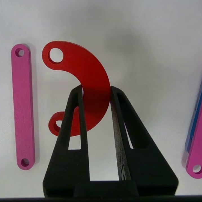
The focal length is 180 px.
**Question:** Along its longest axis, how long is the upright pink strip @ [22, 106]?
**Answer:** Approximately 0.129 metres.

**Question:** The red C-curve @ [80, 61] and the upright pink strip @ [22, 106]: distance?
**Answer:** Approximately 0.093 metres.

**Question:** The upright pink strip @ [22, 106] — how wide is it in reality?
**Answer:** Approximately 0.020 metres.

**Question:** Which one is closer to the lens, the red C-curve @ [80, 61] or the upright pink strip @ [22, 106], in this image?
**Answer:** The red C-curve.

